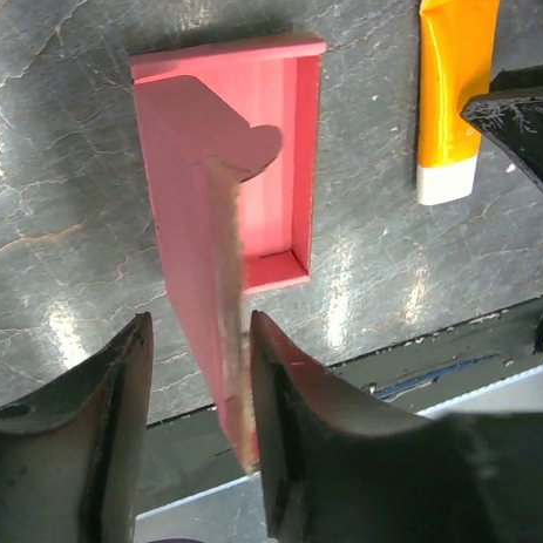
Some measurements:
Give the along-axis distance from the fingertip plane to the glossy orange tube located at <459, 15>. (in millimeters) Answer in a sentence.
Moving straight along its axis, the tool tip reaches the level of the glossy orange tube located at <459, 15> after 155 millimeters.

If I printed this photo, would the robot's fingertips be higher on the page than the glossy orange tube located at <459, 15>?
No.

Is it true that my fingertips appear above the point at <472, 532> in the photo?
Yes.

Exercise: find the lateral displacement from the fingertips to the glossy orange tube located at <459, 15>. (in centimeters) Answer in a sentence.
Relative to the jaws, the side-to-side position of the glossy orange tube located at <459, 15> is 12.8 centimeters to the right.

